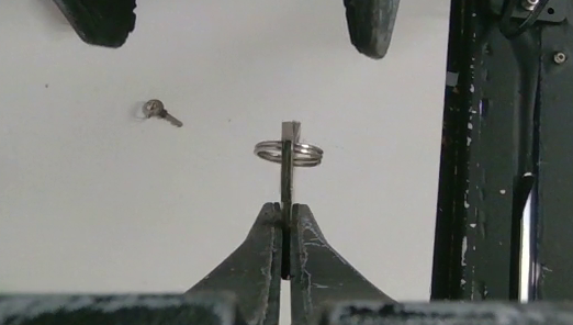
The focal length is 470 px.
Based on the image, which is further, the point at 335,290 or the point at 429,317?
the point at 335,290

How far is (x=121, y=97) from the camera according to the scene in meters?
0.395

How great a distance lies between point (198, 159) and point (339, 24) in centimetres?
16.8

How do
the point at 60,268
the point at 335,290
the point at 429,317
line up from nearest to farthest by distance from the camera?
the point at 429,317 → the point at 335,290 → the point at 60,268

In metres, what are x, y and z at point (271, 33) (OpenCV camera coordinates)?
(-0.013, -0.111, 0.405)

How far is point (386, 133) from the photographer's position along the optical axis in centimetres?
39.7

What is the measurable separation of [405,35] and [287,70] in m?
0.109

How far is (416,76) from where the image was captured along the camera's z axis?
40.5 centimetres

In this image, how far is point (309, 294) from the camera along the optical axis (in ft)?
0.259

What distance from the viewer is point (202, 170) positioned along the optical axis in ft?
1.276

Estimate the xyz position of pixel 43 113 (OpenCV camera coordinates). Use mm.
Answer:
(-201, -41, 391)

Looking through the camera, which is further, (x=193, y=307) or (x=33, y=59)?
(x=33, y=59)

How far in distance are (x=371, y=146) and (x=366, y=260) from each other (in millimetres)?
94

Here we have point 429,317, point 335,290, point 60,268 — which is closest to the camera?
point 429,317

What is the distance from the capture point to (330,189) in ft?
1.280

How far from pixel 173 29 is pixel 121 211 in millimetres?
159

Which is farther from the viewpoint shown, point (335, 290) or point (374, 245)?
point (374, 245)

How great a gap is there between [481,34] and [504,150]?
0.104m

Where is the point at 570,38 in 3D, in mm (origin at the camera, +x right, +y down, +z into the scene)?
(249, -109, 406)

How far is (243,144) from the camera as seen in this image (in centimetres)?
39.2

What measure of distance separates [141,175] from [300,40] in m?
0.175

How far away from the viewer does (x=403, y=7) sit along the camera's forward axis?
1.351 feet

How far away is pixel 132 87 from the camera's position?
0.396 m
